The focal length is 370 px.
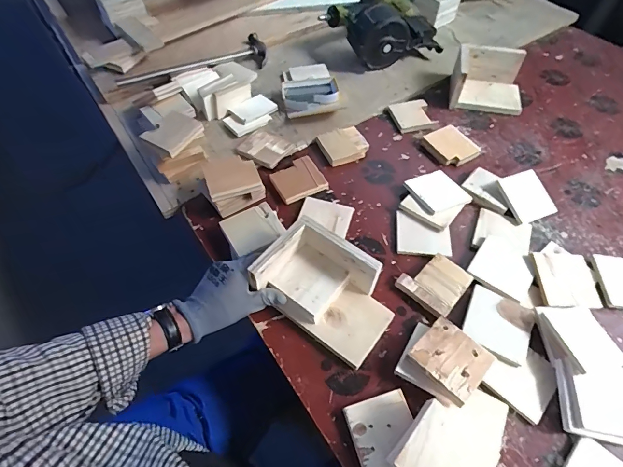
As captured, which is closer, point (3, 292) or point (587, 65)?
point (587, 65)

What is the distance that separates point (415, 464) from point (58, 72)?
127.5cm

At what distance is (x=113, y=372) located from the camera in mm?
420

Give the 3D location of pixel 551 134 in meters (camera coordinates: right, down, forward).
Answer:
(0.516, -0.213, 0.802)

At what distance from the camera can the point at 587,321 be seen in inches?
21.41

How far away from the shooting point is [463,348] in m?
0.52

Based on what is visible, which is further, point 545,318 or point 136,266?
point 136,266

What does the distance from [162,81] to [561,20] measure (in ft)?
3.69

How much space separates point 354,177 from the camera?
737mm

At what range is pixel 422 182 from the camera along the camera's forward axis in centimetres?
70.4

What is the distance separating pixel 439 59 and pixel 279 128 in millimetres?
465

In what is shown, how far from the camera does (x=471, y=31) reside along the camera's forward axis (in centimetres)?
106.3

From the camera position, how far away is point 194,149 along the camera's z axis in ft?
2.30

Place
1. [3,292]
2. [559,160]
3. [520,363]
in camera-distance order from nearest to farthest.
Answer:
[520,363]
[559,160]
[3,292]

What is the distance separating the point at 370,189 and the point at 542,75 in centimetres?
58.3

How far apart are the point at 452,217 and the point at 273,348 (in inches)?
15.09

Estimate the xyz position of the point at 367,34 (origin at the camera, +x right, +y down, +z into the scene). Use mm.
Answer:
(127, -452, 845)

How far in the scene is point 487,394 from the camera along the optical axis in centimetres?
51.2

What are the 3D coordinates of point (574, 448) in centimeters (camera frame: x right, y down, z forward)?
(33.6, 27.6, 47.7)

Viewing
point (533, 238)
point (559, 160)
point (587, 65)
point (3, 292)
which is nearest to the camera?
point (533, 238)

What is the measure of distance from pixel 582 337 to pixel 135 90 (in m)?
0.93

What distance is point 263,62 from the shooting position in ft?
2.97

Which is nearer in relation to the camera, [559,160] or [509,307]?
[509,307]
